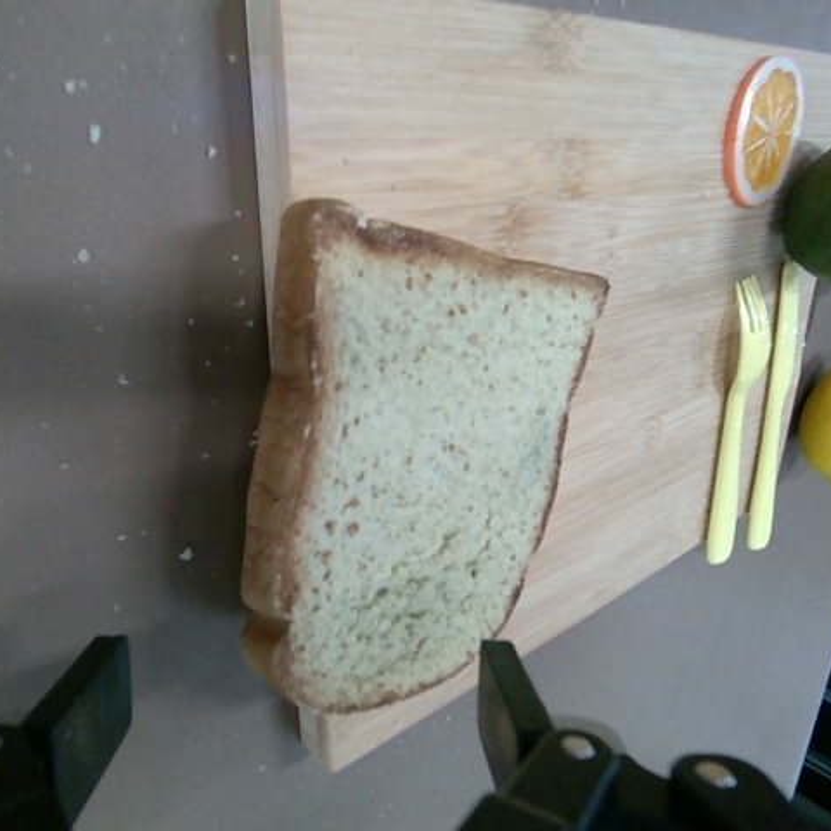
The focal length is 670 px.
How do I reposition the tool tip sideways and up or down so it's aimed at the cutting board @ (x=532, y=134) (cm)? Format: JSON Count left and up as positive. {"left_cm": -6.7, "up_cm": 14.2}
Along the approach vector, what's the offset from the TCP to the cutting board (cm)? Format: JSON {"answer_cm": 5.9}
